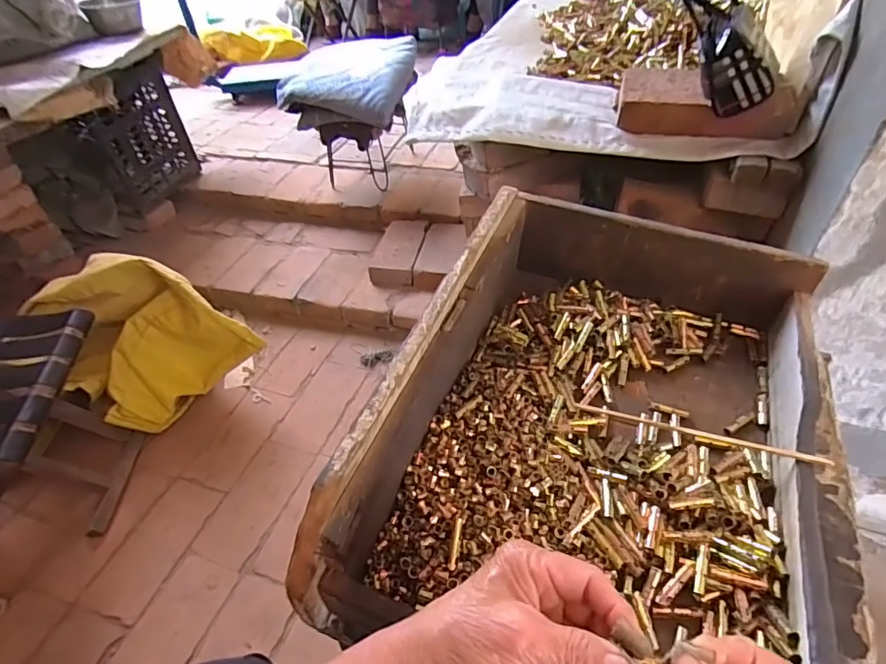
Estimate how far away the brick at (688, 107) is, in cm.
76.1
